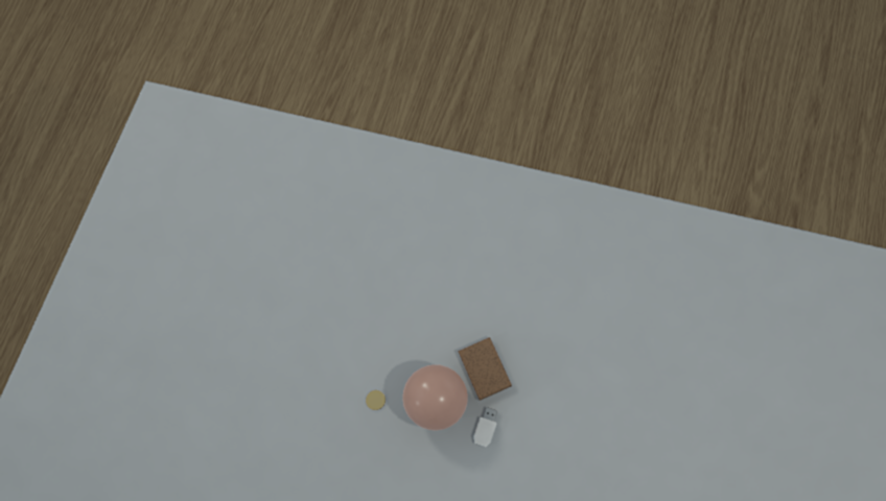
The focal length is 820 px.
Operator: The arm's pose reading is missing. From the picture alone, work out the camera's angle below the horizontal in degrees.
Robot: 70
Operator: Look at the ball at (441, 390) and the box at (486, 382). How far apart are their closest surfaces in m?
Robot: 0.013
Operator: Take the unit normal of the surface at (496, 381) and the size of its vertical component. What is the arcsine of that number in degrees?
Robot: 90
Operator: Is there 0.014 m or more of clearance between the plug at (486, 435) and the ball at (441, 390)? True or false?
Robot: true
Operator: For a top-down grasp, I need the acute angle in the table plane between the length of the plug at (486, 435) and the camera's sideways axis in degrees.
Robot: 71
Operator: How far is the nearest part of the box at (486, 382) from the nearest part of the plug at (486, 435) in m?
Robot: 0.010
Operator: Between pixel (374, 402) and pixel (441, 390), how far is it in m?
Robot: 0.102
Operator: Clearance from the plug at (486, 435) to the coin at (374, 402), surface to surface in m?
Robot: 0.102
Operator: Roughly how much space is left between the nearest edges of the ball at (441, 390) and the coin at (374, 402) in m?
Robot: 0.033
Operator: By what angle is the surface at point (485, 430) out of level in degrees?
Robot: 0
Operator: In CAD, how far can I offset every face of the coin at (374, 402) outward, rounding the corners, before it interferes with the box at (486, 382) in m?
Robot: 0.091
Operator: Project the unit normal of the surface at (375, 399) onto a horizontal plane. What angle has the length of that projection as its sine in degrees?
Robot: 0
